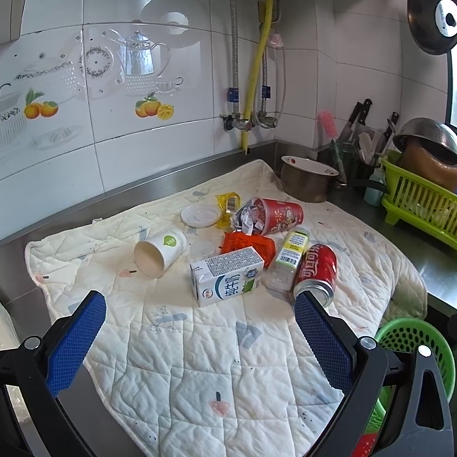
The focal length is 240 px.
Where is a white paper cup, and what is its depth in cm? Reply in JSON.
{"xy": [160, 249], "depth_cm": 38.1}
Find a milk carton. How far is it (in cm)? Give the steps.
Location: (228, 275)
Opposite edges: (193, 286), (263, 265)
Size in the image = sqrt((263 - 193)^2 + (286 - 265)^2) = 73 px
True size ≈ 11.1 cm
Depth = focal length * true size / size in the image = 240 * 11.1 / 73 = 36.5 cm
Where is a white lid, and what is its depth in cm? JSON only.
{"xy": [197, 215], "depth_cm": 56.9}
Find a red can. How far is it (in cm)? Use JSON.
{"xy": [315, 275], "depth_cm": 31.0}
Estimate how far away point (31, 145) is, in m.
0.315
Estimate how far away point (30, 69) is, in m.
0.247
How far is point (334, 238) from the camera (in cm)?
48.1
